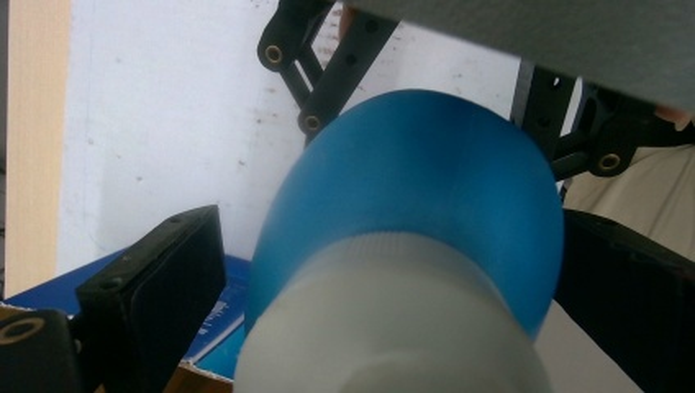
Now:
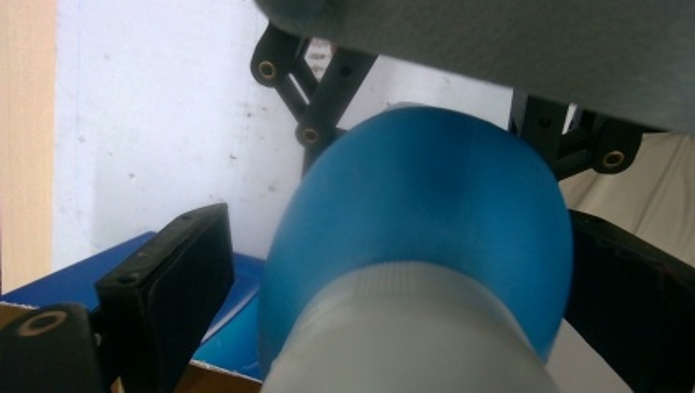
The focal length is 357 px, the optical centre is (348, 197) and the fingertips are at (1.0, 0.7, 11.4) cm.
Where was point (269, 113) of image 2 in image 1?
[279, 120]
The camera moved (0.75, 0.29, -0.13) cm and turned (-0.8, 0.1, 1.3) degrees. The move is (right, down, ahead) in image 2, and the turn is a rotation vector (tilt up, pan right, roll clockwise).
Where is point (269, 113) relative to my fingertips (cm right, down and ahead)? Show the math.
In image 1: (279, 120)
Lens distortion: small
With the camera's turn undone = (279, 120) rotated by (0.8, -0.1, -1.3) degrees = (276, 116)
Disparity in x = 276 − 269 = 7 px, too small to triangulate
Depth ≈ 34.9 cm
Right of the camera = (x − centre x) × depth / focal length = (269 − 348) × 34.9 / 357 = -7.7 cm
Down from the camera = (y − centre y) × depth / focal length = (113 − 197) × 34.9 / 357 = -8.2 cm
Offset = (right, down, depth) − fingertips = (-7.7, -8.2, 34.9) − (1.0, 0.7, 11.4) = (-8.7, -8.9, 23.5) cm
If I closed now, would that point be between the fingertips? no
